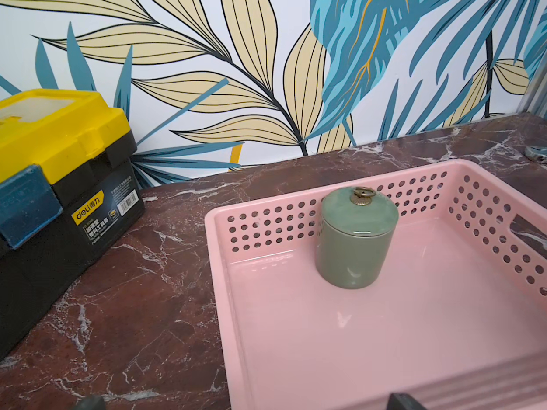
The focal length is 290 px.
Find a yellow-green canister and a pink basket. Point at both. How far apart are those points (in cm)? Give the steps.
Yellow-green canister: pixel (357, 222), depth ≈ 29.9 cm
Pink basket: pixel (503, 320), depth ≈ 30.5 cm
Difference across the image ≈ 18.1 cm
Depth difference = 30.5 − 29.9 = 0.6 cm
Distance = √(difference across the image² + depth difference²) = √(18.1² + 0.6²) = 18.1 cm
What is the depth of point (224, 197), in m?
0.510
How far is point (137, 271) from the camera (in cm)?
40.5
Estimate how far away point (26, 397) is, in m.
0.296
